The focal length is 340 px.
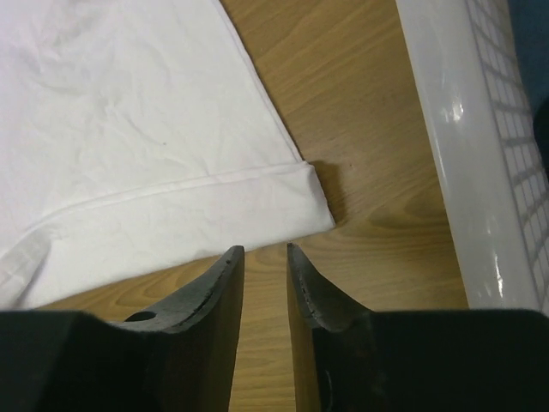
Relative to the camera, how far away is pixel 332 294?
89mm

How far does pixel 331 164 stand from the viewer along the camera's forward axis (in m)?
0.205

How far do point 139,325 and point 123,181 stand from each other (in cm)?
26.0

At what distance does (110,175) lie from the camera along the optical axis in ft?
0.999

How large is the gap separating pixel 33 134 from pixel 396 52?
36.8 cm

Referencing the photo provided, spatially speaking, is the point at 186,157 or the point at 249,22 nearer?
the point at 249,22

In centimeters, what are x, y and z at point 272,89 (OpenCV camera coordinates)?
(-0.2, -7.6, 21.8)

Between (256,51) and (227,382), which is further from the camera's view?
(256,51)

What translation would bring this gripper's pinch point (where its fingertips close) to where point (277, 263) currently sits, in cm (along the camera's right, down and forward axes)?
(0.6, 1.8, 8.2)

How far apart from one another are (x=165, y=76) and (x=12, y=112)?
0.776 ft

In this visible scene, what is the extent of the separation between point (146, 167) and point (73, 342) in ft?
0.876

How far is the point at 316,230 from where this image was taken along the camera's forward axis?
21.3 centimetres

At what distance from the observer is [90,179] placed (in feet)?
1.046

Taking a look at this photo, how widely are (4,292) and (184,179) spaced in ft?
1.124

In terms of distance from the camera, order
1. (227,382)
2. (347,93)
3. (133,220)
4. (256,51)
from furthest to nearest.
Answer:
1. (133,220)
2. (256,51)
3. (347,93)
4. (227,382)

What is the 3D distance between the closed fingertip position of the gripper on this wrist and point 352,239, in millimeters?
75

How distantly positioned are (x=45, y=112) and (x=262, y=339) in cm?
31.4

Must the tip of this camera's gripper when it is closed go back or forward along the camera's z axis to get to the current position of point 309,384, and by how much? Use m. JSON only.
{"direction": "back", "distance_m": 0.088}

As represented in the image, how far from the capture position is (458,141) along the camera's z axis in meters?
0.084

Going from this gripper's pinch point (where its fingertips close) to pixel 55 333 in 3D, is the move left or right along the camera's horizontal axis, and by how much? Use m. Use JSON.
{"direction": "left", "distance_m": 0.016}

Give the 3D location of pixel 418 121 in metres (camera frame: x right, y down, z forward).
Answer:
(0.075, -0.046, 0.179)

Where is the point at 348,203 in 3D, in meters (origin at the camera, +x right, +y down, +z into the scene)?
(0.043, -0.003, 0.202)

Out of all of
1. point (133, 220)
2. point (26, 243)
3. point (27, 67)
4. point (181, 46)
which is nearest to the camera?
point (181, 46)

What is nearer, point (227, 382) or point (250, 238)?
point (227, 382)

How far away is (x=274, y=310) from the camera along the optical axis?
0.236m

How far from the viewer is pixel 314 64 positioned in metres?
0.203

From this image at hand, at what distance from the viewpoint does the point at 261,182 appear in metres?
0.229
